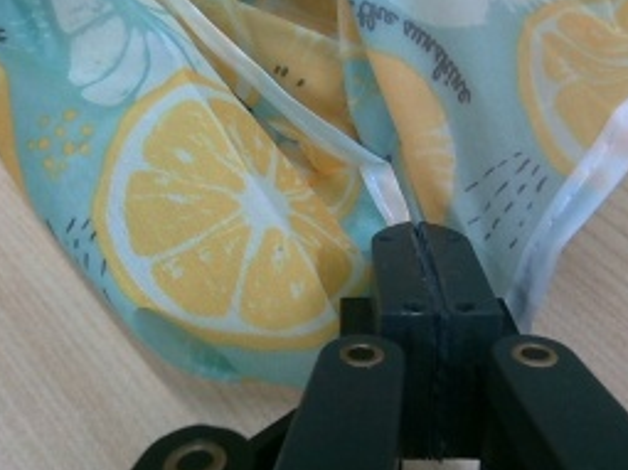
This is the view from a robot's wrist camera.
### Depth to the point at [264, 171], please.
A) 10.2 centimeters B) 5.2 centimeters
A

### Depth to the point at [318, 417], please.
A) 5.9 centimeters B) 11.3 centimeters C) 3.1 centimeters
A

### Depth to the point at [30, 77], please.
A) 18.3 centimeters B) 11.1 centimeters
B

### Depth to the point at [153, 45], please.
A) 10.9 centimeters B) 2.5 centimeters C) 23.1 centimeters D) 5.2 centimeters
A

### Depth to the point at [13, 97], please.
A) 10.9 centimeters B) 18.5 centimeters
A

